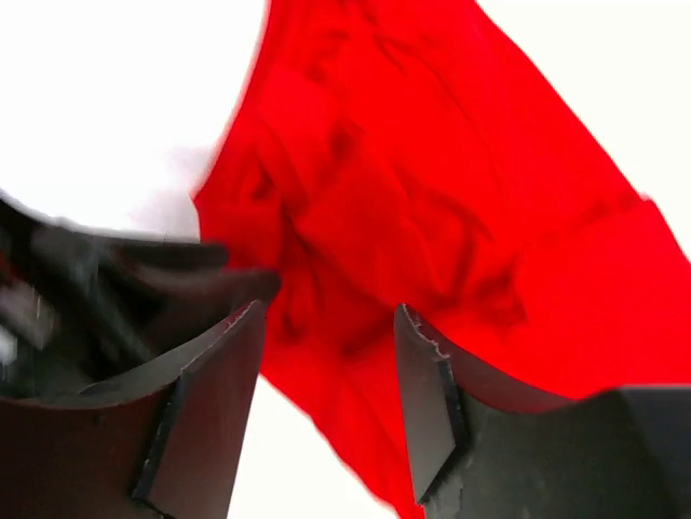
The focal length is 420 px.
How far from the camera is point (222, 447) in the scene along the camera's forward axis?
103 mm

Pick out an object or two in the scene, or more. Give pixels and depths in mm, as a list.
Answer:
- shirt (452, 205): 246 mm

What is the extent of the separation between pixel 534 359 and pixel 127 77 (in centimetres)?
31.9

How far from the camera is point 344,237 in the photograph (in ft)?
0.80

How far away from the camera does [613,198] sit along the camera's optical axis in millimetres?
247

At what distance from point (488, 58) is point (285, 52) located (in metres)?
0.12

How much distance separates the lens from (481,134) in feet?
0.80

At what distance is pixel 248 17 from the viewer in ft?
0.85

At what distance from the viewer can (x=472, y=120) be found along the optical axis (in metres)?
0.24

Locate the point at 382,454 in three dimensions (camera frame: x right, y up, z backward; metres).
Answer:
(0.025, -0.129, -0.288)

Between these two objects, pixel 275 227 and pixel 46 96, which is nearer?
pixel 275 227

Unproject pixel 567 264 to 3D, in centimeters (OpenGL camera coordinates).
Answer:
(13.5, 0.1, -25.5)

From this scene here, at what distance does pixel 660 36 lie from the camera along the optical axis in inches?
9.28

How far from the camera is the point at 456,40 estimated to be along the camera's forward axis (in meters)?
0.23

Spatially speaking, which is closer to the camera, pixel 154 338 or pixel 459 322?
pixel 154 338

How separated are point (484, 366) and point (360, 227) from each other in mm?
160

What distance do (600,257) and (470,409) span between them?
234 millimetres

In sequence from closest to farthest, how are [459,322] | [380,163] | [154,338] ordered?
[154,338] < [380,163] < [459,322]
